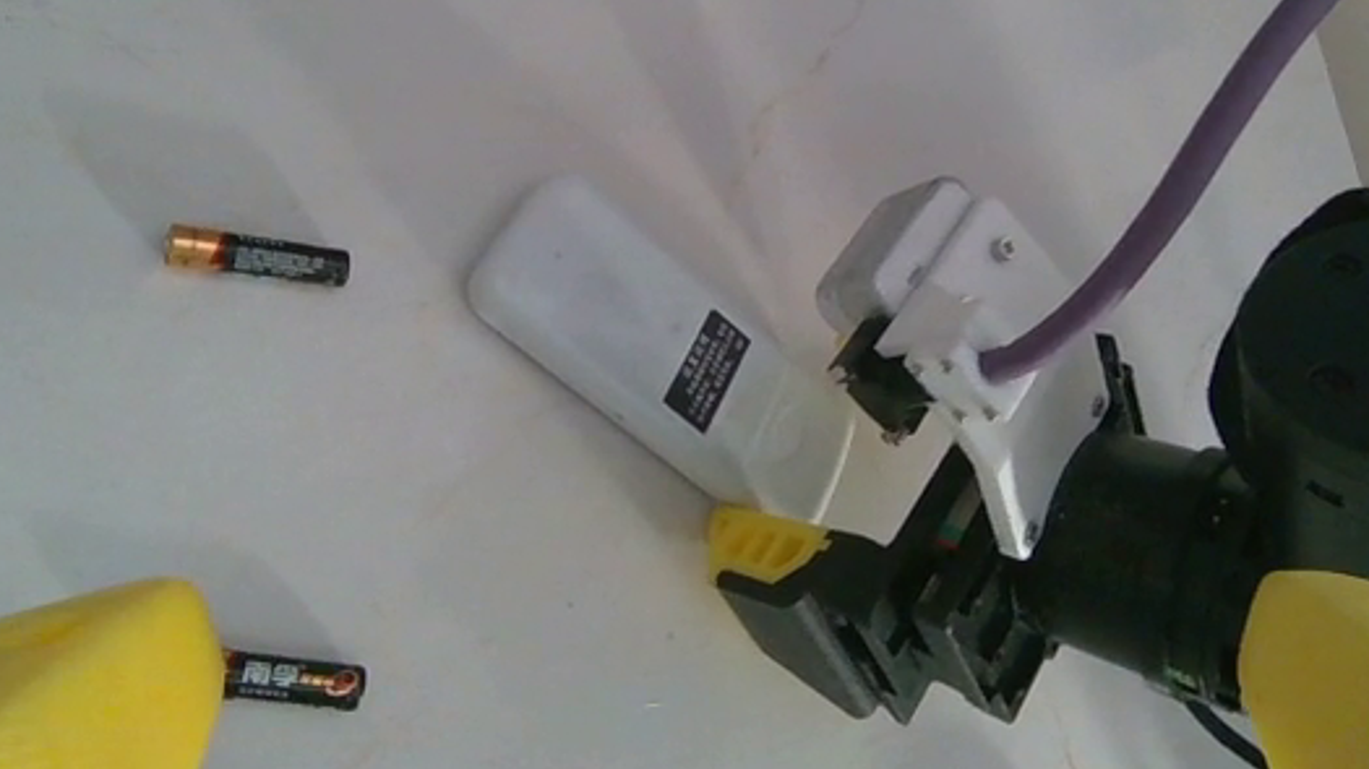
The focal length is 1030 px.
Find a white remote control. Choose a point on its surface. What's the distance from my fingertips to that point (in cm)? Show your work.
Where the fingertips would meet: pixel (727, 627), depth: about 9.4 cm
White remote control: pixel (619, 327), depth: about 29.8 cm
Ahead = object depth - fingertip depth = 29.8 - 9.4 = 20.4 cm
Right of the fingertips: about -2.8 cm
Down from the fingertips: about -1.1 cm
Distance = sqrt(ahead^2 + right^2 + down^2) = sqrt(20.4^2 + (-2.8)^2 + (-1.1)^2) = 20.6 cm
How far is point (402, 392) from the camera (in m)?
0.273
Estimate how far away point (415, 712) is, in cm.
25.1
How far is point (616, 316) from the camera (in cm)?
29.8
